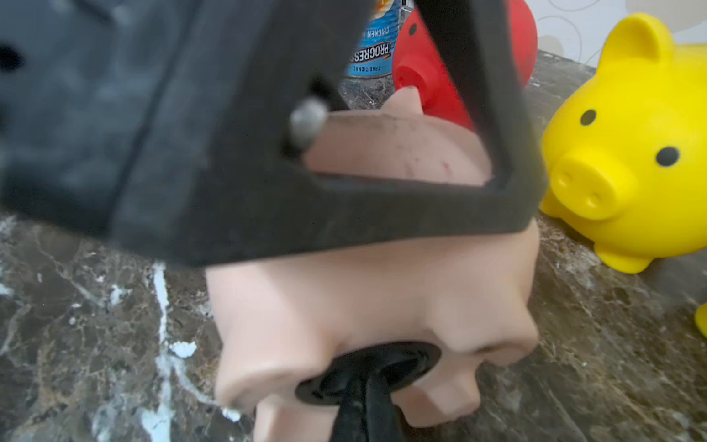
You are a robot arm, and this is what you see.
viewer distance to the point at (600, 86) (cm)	15.1
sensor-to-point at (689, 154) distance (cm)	12.1
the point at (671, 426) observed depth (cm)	12.4
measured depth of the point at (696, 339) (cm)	14.9
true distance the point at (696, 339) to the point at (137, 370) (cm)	27.3
